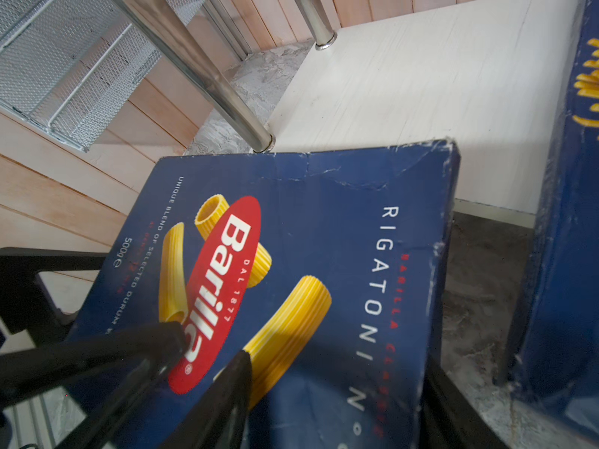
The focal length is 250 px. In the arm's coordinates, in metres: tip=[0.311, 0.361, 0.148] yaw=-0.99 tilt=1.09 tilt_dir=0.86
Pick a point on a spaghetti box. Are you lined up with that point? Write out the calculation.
Spaghetti box: pixel (287, 251)
Where the gripper would land if it went straight down: (321, 362)
Gap right in the image ≈ -0.011 m
Gap up in the image ≈ 0.040 m
Image right, in the arm's axes = (cos(yaw), sin(yaw)) = (cos(-0.99), sin(-0.99)) = (0.549, -0.836)
Image up, in the arm's axes = (-sin(yaw), cos(yaw)) = (0.836, 0.549)
Move = gap right × image right + gap up × image up = -0.011 × (0.549, -0.836) + 0.040 × (0.836, 0.549) = (0.027, 0.031) m
Target = tip + move = (0.311, 0.361) + (0.027, 0.031) = (0.338, 0.392) m
Distance to move = √(0.027² + 0.031²) = 0.041 m
Lined up (within 0.02 m)? 0.041 ≥ 0.02, so no
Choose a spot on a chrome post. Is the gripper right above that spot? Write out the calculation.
Chrome post: pixel (150, 14)
Where the gripper would land if it went straight down: (321, 362)
Gap right in the image ≈ -0.097 m
Gap up in the image ≈ 0.205 m
Image right, in the arm's axes = (cos(yaw), sin(yaw)) = (cos(-0.99), sin(-0.99)) = (0.549, -0.836)
Image up, in the arm's axes = (-sin(yaw), cos(yaw)) = (0.836, 0.549)
Move = gap right × image right + gap up × image up = -0.097 × (0.549, -0.836) + 0.205 × (0.836, 0.549) = (0.118, 0.194) m
Target = tip + move = (0.311, 0.361) + (0.118, 0.194) = (0.429, 0.555) m
Distance to move = √(0.118² + 0.194²) = 0.227 m
Lined up (within 0.02 m)? 0.227 ≥ 0.02, so no
